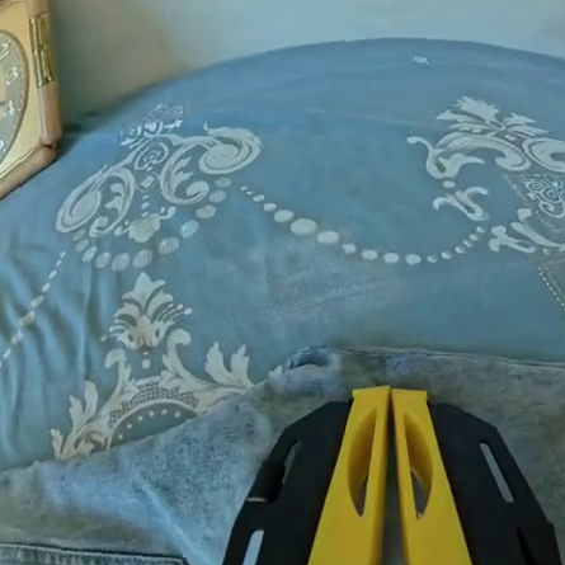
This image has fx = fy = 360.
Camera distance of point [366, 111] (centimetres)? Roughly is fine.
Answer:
50 centimetres
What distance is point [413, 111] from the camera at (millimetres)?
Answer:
488 millimetres
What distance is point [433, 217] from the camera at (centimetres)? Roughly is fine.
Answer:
34 centimetres
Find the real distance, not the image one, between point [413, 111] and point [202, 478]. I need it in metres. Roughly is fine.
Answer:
0.52 metres
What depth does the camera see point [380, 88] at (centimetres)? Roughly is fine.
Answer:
55 centimetres
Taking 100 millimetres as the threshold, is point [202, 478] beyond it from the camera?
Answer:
Yes
